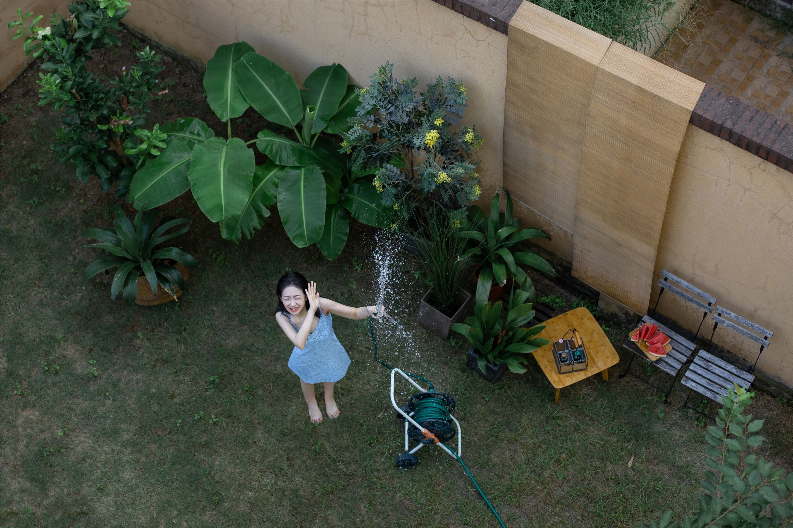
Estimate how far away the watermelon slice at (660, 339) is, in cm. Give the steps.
Edges: (648, 347), (664, 333)
True span ≈ 18.5 cm
Apparent span = sqrt((664 - 648)^2 + (347 - 333)^2) = 21 px
Focal length ≈ 700 px
Distance from the camera = focal length * true span / apparent span = 700 * 18.5 / 21 = 616.7 cm
